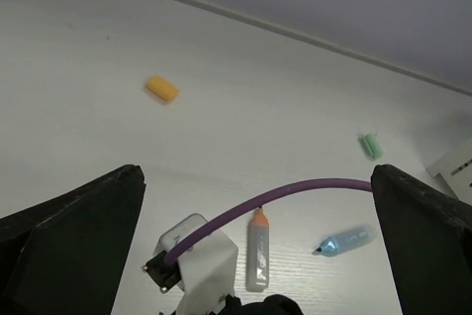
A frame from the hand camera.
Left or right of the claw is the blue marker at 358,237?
right
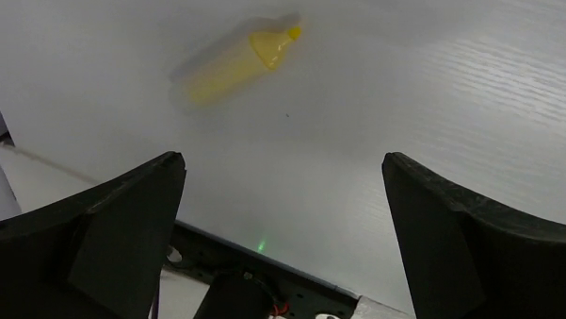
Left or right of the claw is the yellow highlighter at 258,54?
left
